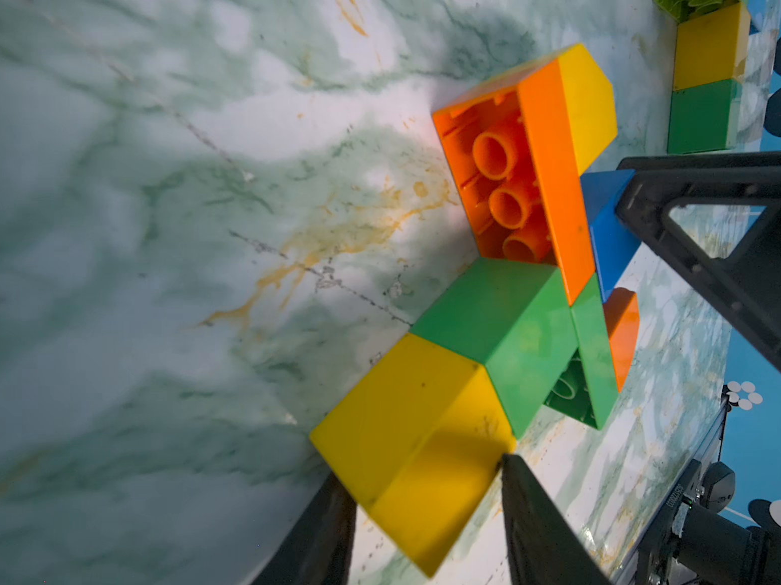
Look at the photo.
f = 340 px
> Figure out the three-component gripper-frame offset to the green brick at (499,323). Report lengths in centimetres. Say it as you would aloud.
right two centimetres / up four centimetres / forward two centimetres
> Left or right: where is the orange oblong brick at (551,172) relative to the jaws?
right
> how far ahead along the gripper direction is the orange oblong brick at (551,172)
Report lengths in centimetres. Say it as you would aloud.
three centimetres
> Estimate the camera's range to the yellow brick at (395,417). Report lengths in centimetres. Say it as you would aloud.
eight centimetres
